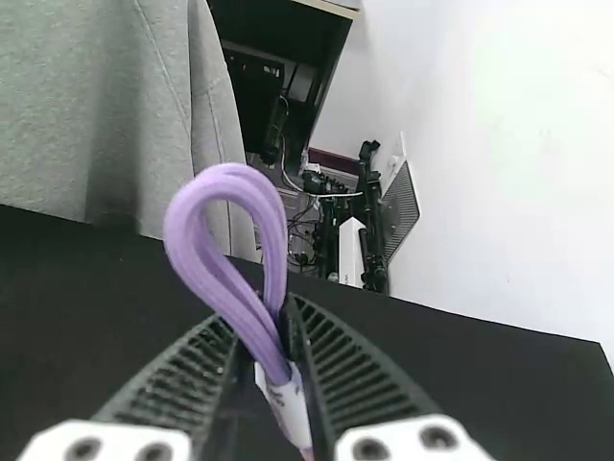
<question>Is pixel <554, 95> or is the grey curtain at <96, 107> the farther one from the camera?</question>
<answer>pixel <554, 95></answer>
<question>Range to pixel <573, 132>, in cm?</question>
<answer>73.6 cm</answer>
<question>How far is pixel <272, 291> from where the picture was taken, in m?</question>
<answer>0.126 m</answer>
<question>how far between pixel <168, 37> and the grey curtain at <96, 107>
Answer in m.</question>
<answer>0.113 m</answer>
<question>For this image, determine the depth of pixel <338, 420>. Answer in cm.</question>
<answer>8.8 cm</answer>
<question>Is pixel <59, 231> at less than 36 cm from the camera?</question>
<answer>no</answer>
